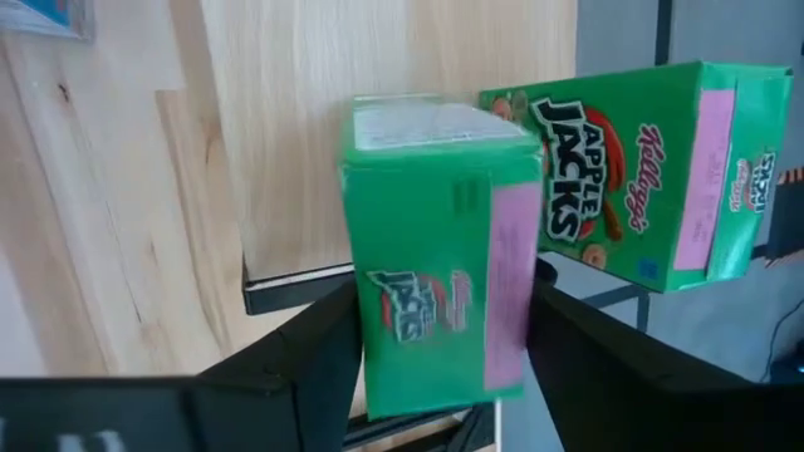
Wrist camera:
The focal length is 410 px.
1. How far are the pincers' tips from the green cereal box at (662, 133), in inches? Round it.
3 in
